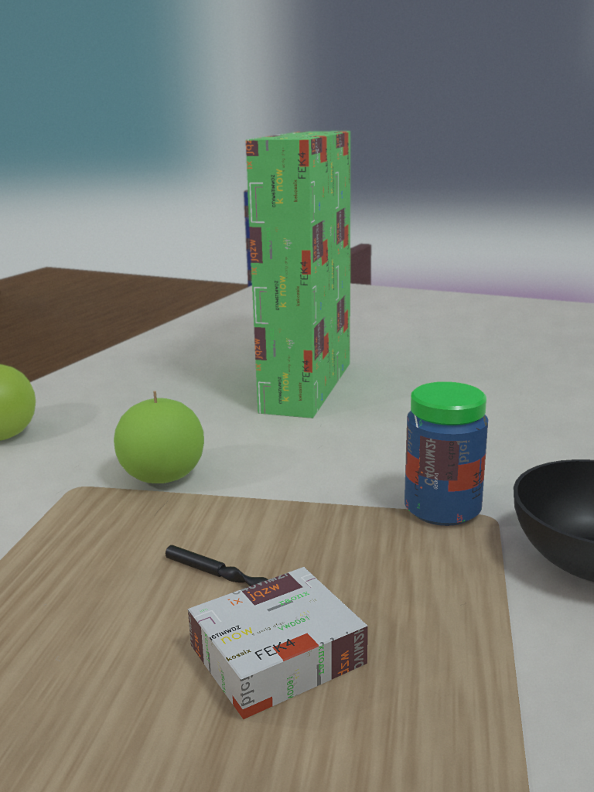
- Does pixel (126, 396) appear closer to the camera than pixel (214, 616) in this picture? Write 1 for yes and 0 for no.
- 0
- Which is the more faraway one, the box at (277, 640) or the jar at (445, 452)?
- My answer is the jar.
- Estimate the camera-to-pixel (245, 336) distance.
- It's about 107.7 centimetres away.
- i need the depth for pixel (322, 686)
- It's about 42.6 centimetres away.
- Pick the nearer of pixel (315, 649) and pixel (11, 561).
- Pixel (315, 649) is closer to the camera.
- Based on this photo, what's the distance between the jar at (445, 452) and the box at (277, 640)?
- Estimated: 20.3 centimetres.
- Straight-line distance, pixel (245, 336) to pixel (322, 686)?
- Just about 70.2 centimetres.
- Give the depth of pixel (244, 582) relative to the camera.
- 51.7 centimetres.
